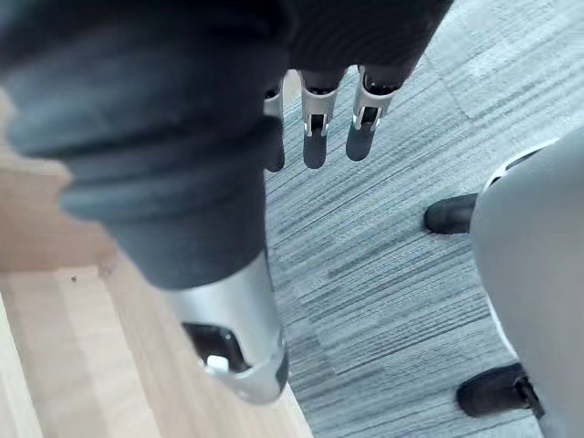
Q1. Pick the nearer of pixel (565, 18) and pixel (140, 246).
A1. Pixel (140, 246)

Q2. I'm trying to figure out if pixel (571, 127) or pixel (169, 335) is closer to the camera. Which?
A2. Pixel (571, 127)

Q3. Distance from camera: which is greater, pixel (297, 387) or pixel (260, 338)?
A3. Pixel (297, 387)

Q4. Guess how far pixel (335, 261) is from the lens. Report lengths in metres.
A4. 0.620 m

